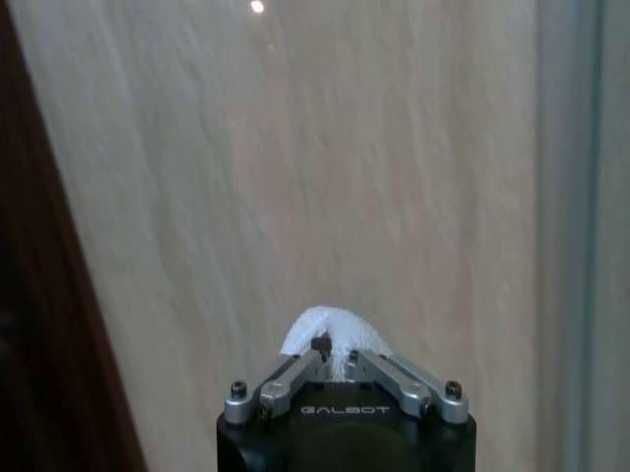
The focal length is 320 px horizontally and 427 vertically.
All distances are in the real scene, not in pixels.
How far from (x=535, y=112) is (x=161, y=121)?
1.136 ft

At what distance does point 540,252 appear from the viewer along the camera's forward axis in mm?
299

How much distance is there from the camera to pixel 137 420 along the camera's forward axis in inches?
13.76

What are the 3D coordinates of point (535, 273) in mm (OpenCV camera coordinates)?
(210, 22, 307)

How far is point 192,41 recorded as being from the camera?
28.8 cm

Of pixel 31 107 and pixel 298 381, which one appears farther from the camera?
pixel 31 107

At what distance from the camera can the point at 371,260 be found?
0.326 meters

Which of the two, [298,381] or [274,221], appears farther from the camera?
[274,221]

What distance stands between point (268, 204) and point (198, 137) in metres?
0.080

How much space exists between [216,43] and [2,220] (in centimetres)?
22.4

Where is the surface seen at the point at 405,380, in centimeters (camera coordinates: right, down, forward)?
(3.9, 4.6, 14.3)

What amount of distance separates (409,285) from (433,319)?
3.9 centimetres

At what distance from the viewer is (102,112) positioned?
294mm

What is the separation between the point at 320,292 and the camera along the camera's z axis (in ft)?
1.087

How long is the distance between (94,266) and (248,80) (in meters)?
0.208

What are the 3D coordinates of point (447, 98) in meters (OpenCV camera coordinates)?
(0.122, -0.103, 0.302)

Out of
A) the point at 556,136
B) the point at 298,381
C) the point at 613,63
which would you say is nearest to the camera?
the point at 298,381

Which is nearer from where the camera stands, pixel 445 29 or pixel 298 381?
pixel 298 381

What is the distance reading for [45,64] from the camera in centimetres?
28.5

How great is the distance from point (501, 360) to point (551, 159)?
0.529ft

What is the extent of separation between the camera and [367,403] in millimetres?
136

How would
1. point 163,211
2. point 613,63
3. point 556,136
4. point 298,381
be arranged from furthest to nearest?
point 163,211 > point 556,136 > point 613,63 > point 298,381

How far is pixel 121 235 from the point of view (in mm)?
313
